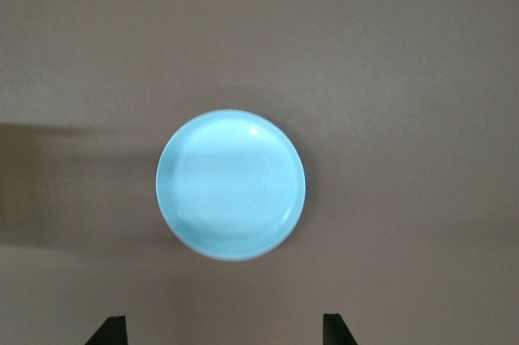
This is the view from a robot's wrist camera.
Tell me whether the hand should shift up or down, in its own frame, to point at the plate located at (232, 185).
You'd move up.
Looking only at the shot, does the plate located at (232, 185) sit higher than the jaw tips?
Yes.
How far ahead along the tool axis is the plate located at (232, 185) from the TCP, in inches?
That'd be 10.6 inches.
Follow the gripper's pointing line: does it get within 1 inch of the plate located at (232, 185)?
No.
